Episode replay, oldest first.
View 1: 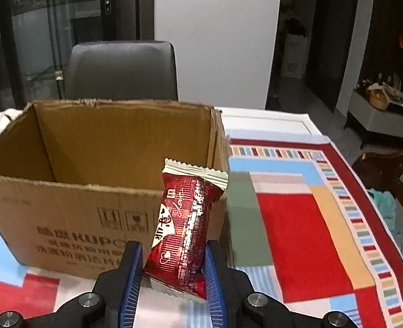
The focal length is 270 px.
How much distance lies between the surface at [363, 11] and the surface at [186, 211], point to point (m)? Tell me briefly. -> About 2.698 meters.
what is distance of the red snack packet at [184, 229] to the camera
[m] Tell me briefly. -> Estimated at 0.112 meters.
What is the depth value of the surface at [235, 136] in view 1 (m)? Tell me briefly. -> The depth is 0.564 meters.
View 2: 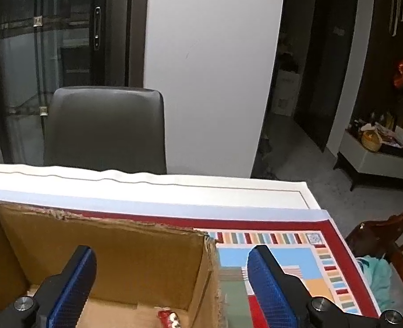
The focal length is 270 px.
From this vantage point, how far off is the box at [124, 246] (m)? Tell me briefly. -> Maybe 0.249 meters.
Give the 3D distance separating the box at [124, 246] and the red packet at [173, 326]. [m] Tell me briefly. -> It comes to 0.111 meters.
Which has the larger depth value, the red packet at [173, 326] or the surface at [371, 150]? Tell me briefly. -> That would be the surface at [371, 150].
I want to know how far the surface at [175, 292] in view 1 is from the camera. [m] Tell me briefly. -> Roughly 0.113 meters.
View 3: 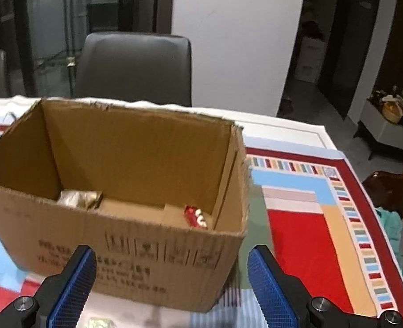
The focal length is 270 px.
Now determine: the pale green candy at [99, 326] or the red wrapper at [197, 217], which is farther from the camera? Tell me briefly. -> The red wrapper is farther.
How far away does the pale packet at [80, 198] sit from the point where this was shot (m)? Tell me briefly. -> The depth is 0.323 meters.
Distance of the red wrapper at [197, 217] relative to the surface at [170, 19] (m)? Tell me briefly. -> roughly 1.120 meters
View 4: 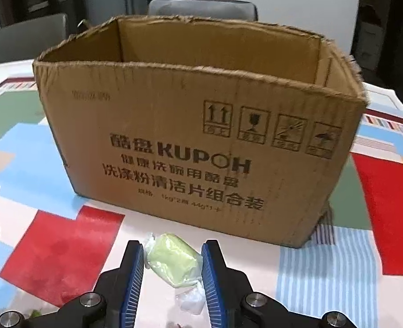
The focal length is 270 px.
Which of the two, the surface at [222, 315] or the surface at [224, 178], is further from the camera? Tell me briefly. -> The surface at [224, 178].
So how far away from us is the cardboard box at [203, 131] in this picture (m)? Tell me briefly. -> About 0.170 meters from the camera.
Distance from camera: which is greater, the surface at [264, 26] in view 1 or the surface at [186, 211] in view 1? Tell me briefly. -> The surface at [264, 26] in view 1 is farther.
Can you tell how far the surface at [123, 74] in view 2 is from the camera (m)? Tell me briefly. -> Around 1.275 meters.
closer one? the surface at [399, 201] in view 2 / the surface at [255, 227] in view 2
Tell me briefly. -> It looks like the surface at [255, 227] in view 2 is nearer.
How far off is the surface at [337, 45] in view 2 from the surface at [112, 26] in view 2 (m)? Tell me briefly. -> They're about 2.294 meters apart.
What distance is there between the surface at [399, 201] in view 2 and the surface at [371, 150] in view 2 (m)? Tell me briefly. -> I get 0.677 meters.
